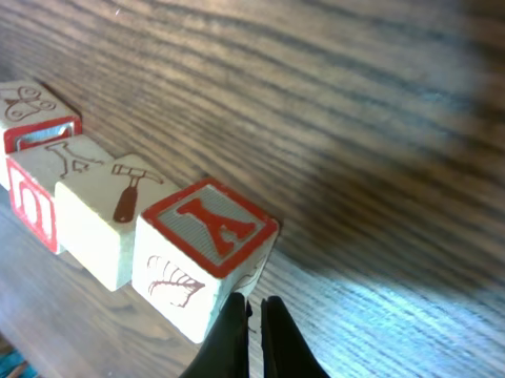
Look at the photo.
Taking error as where the robot ended minus where it should be, in image x increasing rightward: if it should be at the white cube near (x=207, y=232) but ended at the cream cube near (x=16, y=117), is the error negative or positive? negative
Is there more horizontal room between the cream cube near (x=16, y=117) and the right edge of the photo than between it and the left edge? yes
